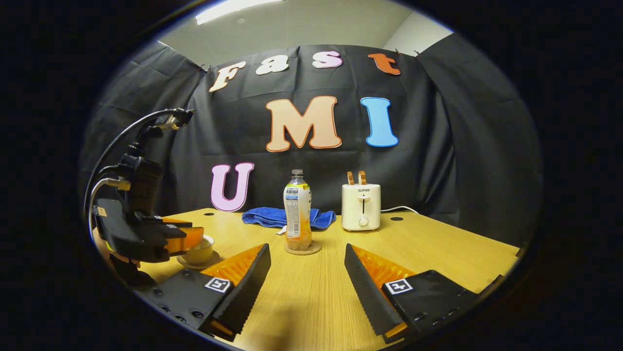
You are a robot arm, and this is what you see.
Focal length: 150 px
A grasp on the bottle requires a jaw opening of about 5.7 centimetres.
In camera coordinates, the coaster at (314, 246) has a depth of 37.6 centimetres.
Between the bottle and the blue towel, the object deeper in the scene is the blue towel.
